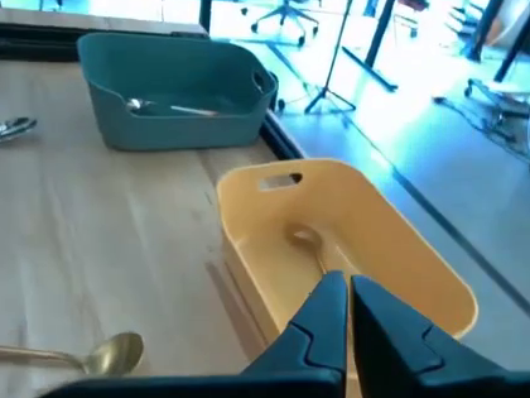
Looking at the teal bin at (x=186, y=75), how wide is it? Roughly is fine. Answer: Around 205 millimetres, I'd say.
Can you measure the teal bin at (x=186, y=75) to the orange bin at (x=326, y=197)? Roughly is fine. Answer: I'd say 284 millimetres.
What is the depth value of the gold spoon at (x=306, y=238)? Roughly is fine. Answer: 410 millimetres.
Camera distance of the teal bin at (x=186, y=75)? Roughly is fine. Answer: Its depth is about 545 millimetres.
